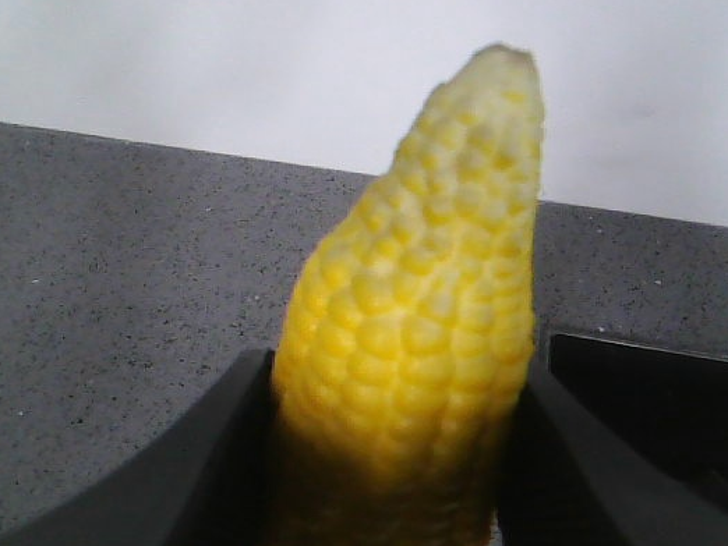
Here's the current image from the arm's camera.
What's the depth to point (597,316)?
Answer:
The camera is 0.461 m from point (597,316).
What's the camera-distance offset of point (707,50) beyond point (479,84)?
Answer:
Close to 0.283 m.
Distance of point (455,84) from the lens?
Answer:
I'd estimate 0.094 m.
what's the real distance point (455,84) to point (661,528)
Answer:
Straight line: 0.059 m.
Could you work out the distance between point (647,478) and point (479,84)?
Answer:
It comes to 0.053 m.
Distance of point (661,528) from the lens?
Answer:
It's about 0.069 m away.
How far is point (281,166) to point (597,316)?
Answer:
Somewhere around 0.258 m.
